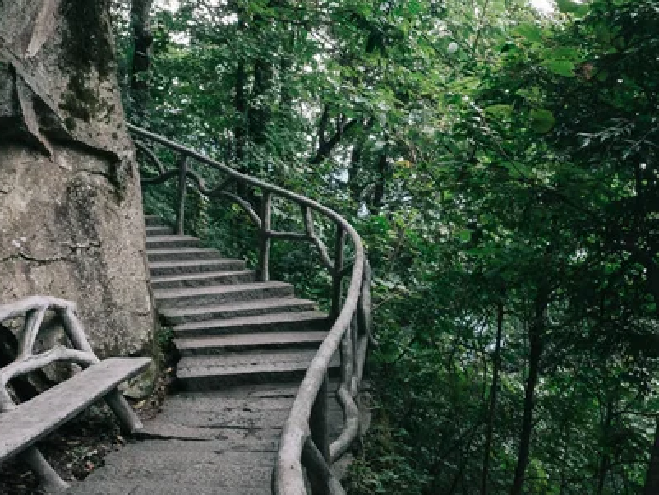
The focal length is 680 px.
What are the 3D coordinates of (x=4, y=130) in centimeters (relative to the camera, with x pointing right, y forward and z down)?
(-233, 472, -83)

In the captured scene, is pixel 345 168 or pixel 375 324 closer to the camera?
pixel 375 324

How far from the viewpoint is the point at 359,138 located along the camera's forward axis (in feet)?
45.1

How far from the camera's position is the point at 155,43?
41.2 ft

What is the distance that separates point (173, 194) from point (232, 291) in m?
4.12

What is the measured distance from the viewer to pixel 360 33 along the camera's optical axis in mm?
8969

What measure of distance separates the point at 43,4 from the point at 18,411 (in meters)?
3.33

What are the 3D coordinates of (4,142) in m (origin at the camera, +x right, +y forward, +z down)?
(-2.34, 4.75, -0.76)

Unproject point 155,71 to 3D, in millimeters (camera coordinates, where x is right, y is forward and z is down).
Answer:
(-2929, 11209, -2957)

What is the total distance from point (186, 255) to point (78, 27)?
10.1ft

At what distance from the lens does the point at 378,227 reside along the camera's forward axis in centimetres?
882

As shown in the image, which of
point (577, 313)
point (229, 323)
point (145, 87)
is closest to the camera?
point (577, 313)

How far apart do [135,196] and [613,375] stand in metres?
4.35

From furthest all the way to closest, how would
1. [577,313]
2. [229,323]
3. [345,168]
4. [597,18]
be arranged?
[345,168] > [229,323] > [577,313] > [597,18]

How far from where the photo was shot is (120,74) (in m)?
10.7

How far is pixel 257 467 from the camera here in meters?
3.80

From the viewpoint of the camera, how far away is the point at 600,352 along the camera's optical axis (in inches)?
204

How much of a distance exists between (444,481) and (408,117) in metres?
4.47

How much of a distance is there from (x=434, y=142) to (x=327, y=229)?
121 inches

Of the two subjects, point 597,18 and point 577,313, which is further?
point 577,313

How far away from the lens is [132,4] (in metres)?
10.3

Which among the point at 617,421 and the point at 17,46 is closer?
the point at 17,46

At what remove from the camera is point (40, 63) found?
520cm
